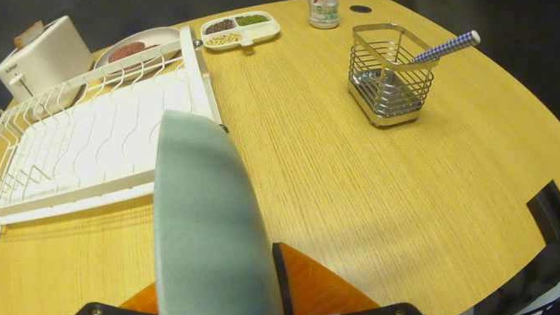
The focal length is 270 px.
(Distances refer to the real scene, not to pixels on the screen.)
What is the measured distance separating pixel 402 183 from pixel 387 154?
0.042 metres

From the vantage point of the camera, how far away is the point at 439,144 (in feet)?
0.867

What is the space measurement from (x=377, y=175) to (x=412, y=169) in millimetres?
38

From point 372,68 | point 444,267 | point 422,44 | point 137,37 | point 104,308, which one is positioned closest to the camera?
point 104,308

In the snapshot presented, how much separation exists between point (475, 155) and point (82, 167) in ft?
1.513

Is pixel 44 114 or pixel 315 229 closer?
pixel 315 229

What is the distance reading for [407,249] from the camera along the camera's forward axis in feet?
0.643

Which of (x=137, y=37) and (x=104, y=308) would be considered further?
(x=137, y=37)

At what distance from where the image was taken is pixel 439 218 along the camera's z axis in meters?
0.209

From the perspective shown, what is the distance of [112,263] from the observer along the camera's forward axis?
0.207 m

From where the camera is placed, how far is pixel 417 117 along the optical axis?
297 mm

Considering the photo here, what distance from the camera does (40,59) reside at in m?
0.288

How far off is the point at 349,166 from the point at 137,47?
50.0 cm

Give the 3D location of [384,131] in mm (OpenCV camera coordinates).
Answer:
(118, -32, 291)

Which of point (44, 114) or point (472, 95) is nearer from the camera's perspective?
point (472, 95)

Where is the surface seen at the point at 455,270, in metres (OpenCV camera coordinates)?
(0.147, 0.108, 0.172)

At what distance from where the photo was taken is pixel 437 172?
0.792 ft

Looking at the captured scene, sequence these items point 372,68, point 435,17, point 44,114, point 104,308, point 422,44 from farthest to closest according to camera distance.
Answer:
point 435,17
point 44,114
point 372,68
point 422,44
point 104,308

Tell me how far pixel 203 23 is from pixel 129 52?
0.197 meters

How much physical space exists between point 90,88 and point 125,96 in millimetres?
126

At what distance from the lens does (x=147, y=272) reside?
20.3 cm

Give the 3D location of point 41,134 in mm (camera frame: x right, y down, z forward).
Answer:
(-393, -36, 323)

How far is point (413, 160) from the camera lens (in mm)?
256
